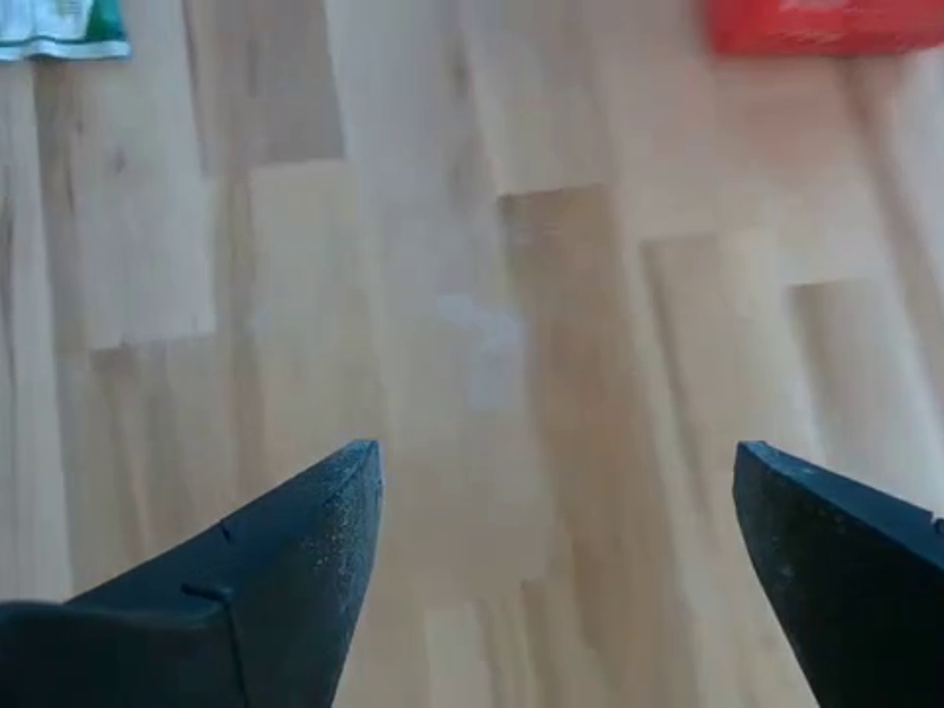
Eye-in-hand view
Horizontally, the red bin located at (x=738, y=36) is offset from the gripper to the right.
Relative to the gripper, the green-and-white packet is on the left.
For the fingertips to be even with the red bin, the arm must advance 0.138 m.
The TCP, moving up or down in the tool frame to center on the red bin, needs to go 0.081 m up.
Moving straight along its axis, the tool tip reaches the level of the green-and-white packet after 0.117 m.
